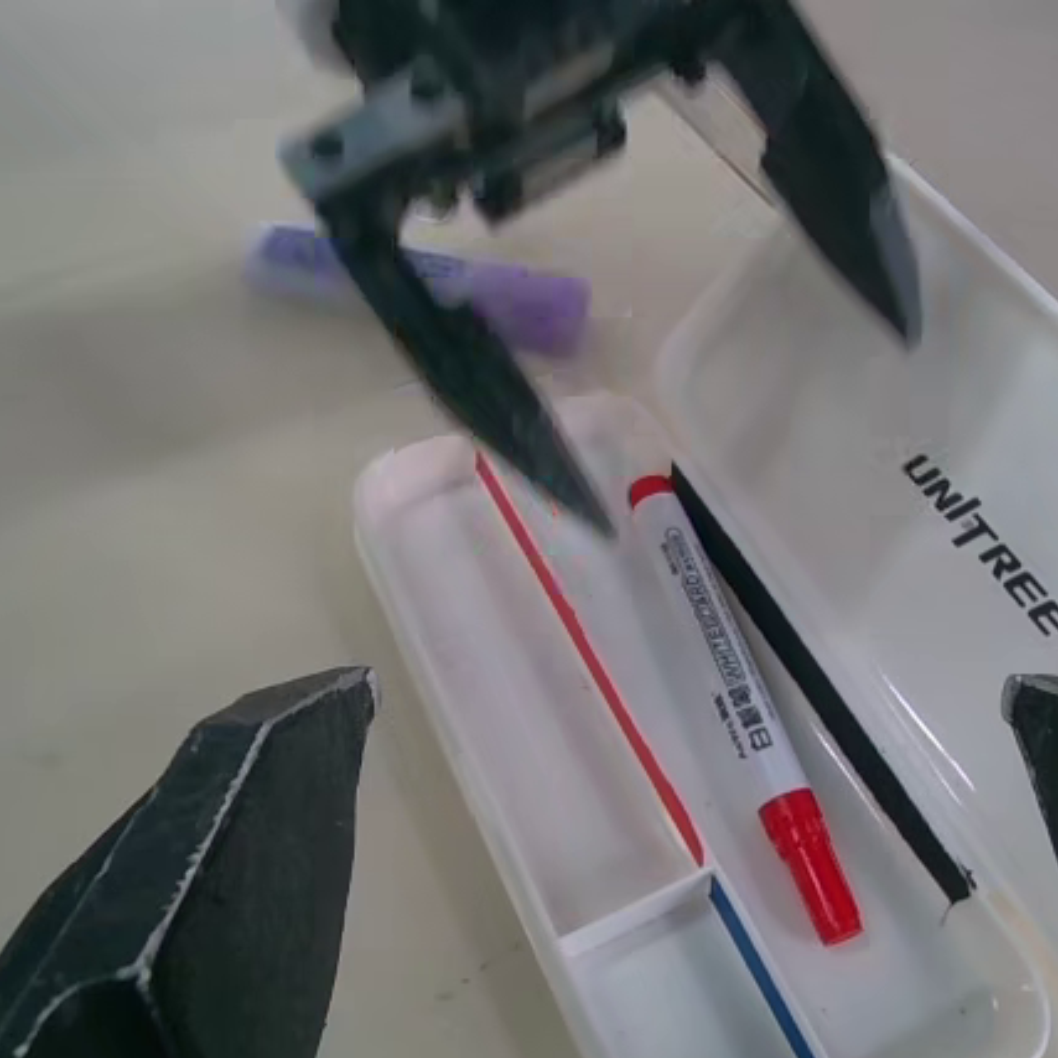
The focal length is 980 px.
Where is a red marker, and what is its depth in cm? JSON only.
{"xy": [744, 712], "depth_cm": 23.3}
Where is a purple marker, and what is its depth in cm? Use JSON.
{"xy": [536, 310], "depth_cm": 30.0}
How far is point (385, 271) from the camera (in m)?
0.18
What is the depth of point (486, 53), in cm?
17.0
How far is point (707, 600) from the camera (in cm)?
25.0
